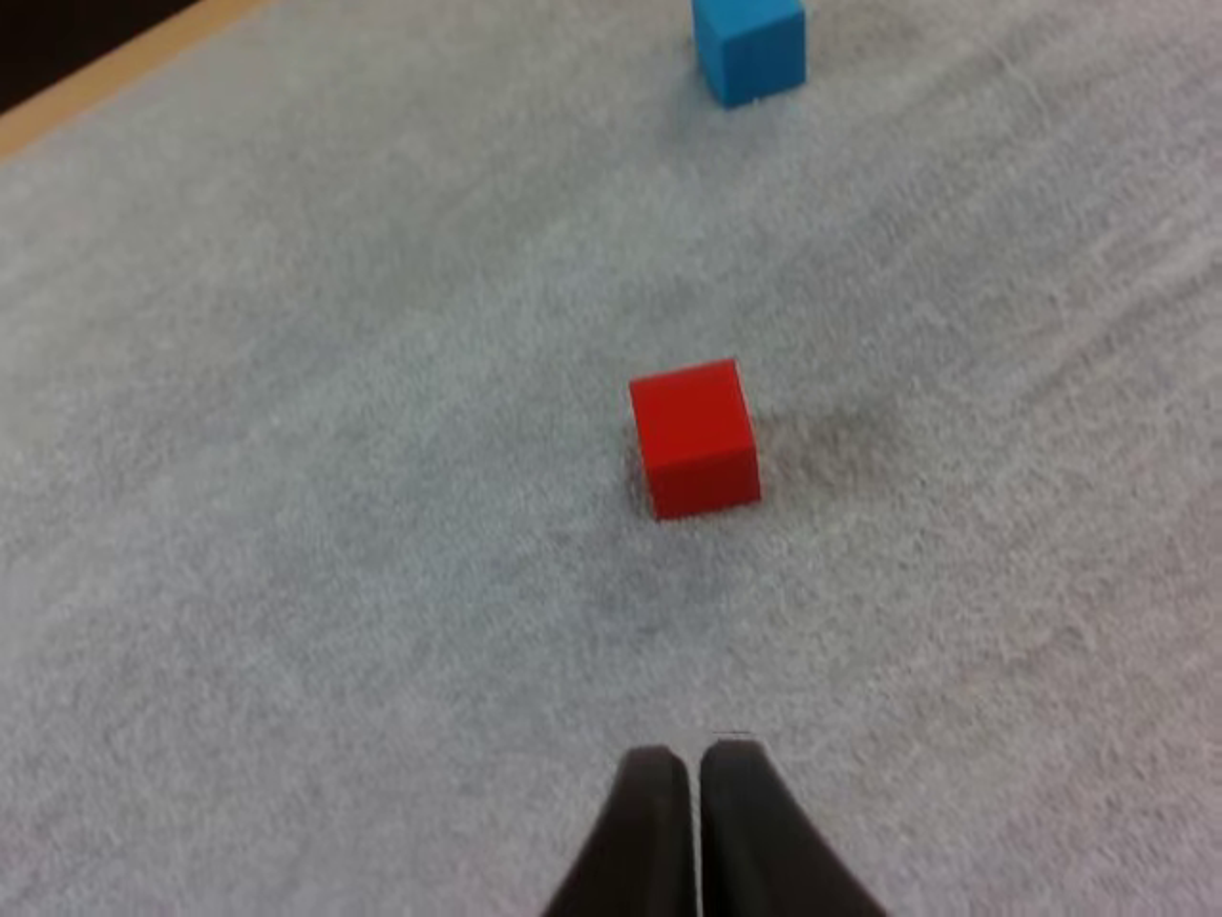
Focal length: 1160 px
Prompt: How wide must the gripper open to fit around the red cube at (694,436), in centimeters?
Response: roughly 3.9 cm

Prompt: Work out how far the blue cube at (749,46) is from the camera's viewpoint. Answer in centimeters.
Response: Close to 49.9 cm.

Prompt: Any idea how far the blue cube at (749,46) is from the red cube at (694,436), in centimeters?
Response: roughly 20.4 cm

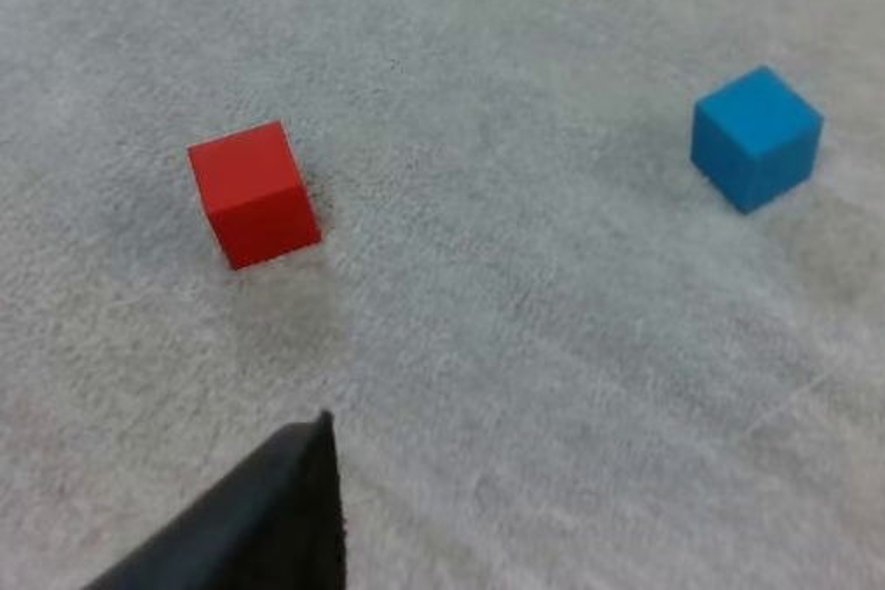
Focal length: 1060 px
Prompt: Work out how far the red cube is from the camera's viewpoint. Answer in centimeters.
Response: Close to 43.2 cm.

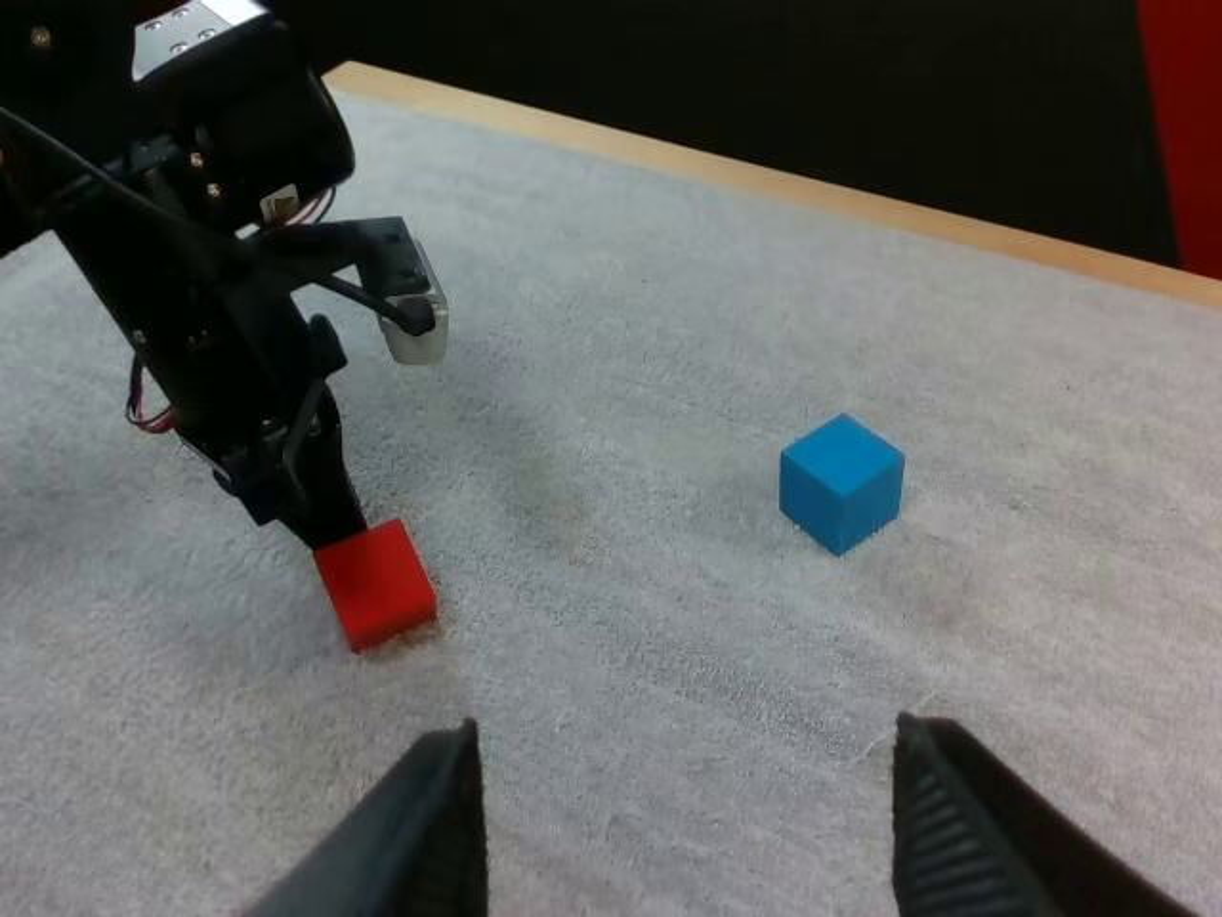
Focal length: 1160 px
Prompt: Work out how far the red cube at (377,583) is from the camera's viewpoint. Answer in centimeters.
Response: Close to 50.5 cm.

